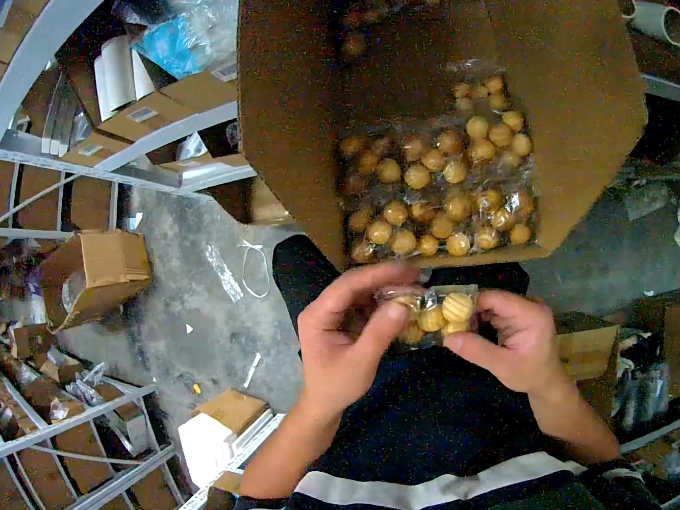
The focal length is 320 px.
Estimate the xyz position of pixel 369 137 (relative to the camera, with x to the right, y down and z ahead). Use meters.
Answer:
(0.026, -0.116, 0.293)

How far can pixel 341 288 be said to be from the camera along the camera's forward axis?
221 mm

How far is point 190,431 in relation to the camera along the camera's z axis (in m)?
0.876

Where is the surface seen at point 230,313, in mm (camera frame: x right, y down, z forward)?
(-438, 225, 1170)

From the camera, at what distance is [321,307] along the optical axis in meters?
0.222

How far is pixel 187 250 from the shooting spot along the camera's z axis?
48.13 inches

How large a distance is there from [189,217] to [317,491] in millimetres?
1235

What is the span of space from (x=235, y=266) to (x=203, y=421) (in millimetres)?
599

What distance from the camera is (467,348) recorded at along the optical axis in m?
0.216

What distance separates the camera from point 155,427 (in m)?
1.252

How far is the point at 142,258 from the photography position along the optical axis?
4.183ft

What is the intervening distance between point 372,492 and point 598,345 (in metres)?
0.781

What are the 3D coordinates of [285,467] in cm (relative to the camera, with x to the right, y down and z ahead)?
(-6.7, 21.8, 27.1)

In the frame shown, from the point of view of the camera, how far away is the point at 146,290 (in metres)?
1.230

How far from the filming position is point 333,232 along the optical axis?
30.3cm
